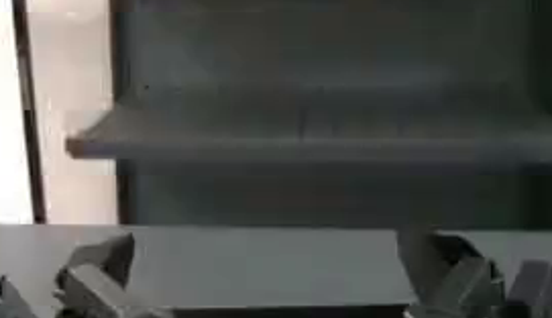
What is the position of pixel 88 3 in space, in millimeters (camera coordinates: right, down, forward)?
(-495, -410, 1737)

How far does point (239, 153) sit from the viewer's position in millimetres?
1187

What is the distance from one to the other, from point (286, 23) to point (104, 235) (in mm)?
949

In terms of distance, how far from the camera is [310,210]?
5.187ft

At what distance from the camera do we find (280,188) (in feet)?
5.160

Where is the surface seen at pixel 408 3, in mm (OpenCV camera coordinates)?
(288, -340, 1460)

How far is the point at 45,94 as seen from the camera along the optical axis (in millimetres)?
1840

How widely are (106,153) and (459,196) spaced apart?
0.789 m

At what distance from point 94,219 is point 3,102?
41.8cm

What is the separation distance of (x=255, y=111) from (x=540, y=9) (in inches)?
24.90

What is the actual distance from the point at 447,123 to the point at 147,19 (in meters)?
0.715

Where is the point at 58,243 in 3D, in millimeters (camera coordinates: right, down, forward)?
(-203, 78, 628)

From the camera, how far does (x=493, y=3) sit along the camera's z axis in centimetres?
143.9

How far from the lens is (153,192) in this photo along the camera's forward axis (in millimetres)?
1610

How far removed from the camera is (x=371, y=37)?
1.491 metres

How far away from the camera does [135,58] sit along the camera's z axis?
1.561 meters

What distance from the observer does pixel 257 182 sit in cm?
157.4
